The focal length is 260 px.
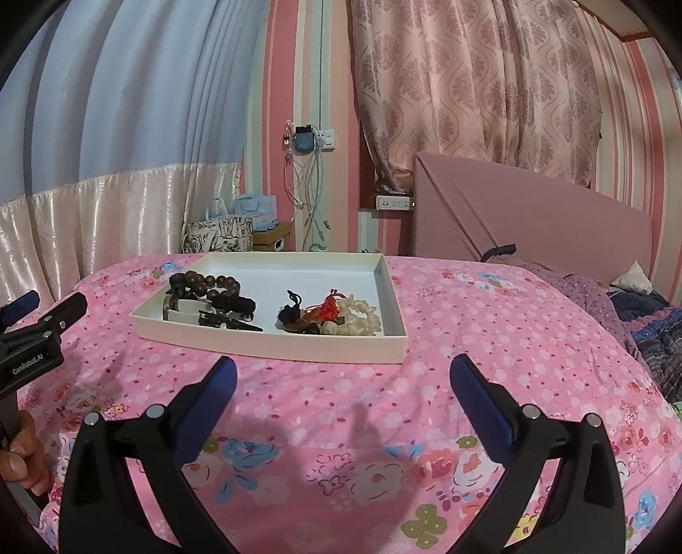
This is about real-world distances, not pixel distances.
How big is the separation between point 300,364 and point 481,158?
1.177 meters

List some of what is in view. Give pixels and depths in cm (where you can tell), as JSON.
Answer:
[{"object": "white strap", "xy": [187, 307], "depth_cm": 29.0}, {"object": "dark blanket", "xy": [648, 320]}, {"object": "dark wooden bead bracelet", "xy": [204, 282]}, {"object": "cream bead bracelet", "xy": [362, 320]}, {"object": "red tassel charm", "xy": [330, 307], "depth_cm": 28.7}, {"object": "shallow white box", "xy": [273, 345], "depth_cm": 24.2}]

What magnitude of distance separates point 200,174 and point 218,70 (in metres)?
0.418

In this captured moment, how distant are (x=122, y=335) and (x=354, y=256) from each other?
1.298ft

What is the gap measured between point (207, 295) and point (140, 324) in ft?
0.336

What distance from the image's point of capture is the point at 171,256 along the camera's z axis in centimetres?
53.7

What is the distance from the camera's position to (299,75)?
0.911 m

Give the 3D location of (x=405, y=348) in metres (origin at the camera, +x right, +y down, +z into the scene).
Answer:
(0.060, 0.066, 0.239)

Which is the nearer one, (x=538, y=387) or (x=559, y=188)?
(x=538, y=387)

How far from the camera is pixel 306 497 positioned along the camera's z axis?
0.394 feet

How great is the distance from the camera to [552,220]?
93.9cm

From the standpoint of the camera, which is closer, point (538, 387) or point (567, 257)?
point (538, 387)

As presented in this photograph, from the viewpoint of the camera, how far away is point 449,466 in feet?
0.445

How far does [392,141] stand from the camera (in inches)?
39.39

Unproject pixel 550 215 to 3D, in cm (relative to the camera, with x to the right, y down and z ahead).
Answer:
(99.9, -30.7, 93.8)

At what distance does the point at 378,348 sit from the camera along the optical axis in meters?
0.239

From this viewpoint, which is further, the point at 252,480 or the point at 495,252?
the point at 495,252

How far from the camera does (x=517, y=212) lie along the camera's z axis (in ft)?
3.150
